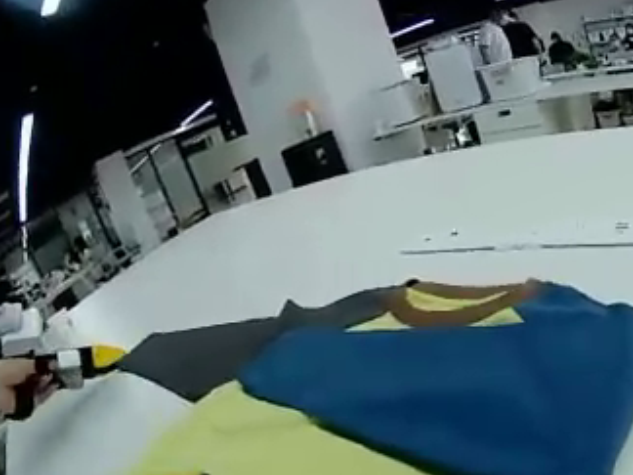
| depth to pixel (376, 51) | 3.044 m |
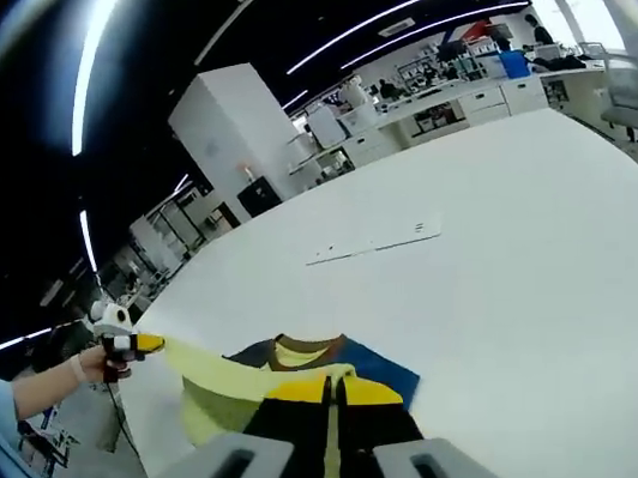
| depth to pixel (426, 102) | 2.090 m |
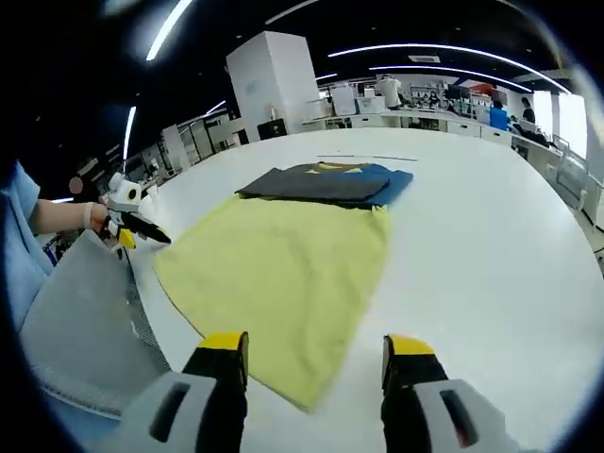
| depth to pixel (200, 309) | 0.179 m |
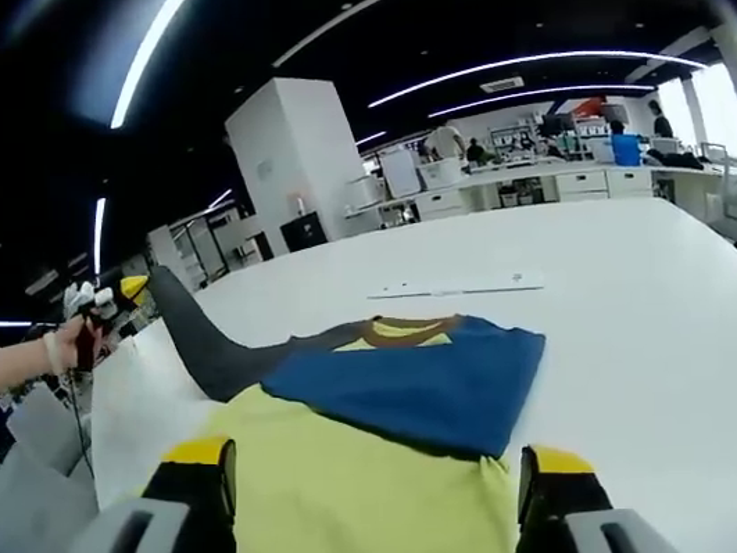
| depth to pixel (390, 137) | 6.139 m |
